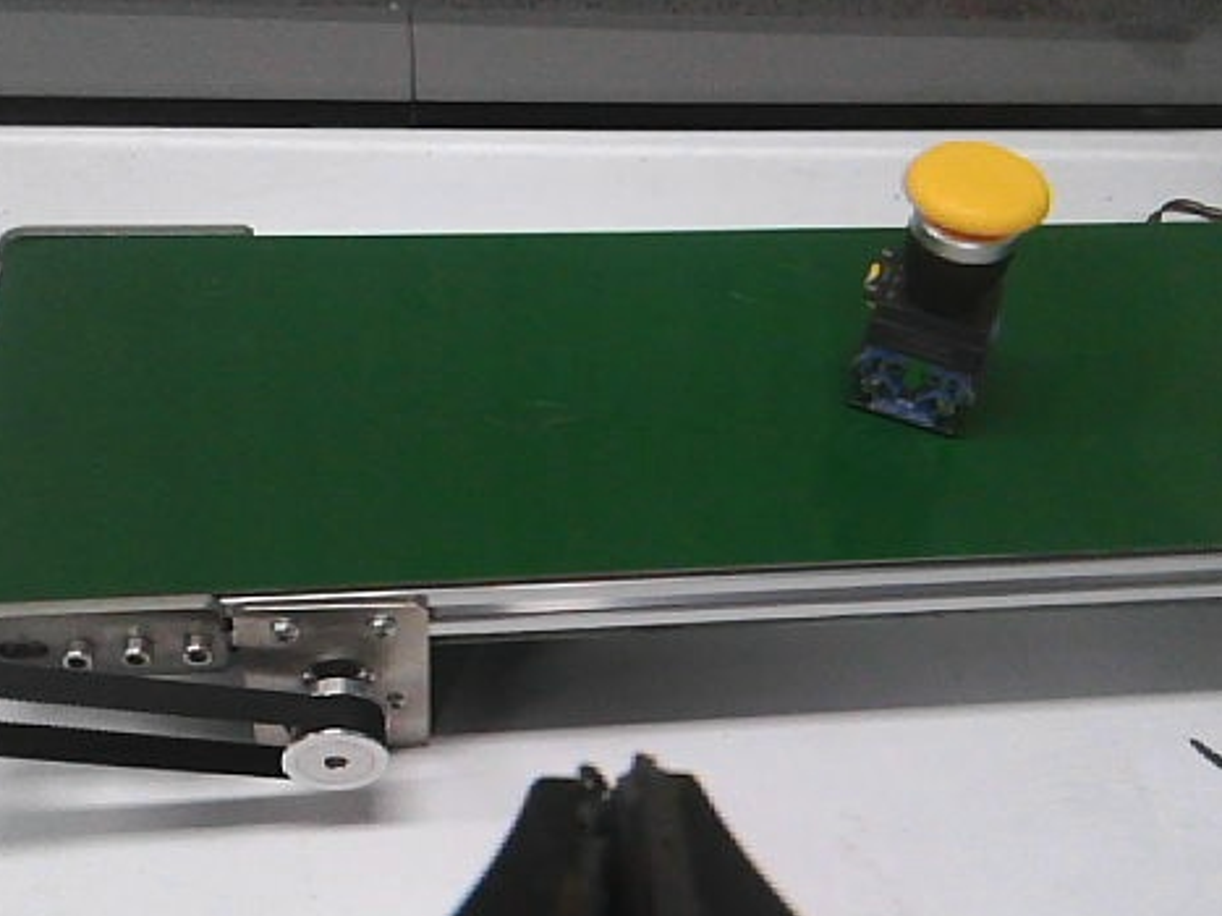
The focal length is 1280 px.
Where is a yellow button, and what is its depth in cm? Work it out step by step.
Location: (972, 189)
Edge pixels: (906, 189), (1047, 189)
Size in the image = 1047 - 906 = 141 px
True size ≈ 3.7 cm
Depth = focal length · true size / size in the image = 1280 · 3.7 / 141 = 33.6 cm
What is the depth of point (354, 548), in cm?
33.8
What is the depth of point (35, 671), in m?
0.31
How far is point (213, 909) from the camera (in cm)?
34.5
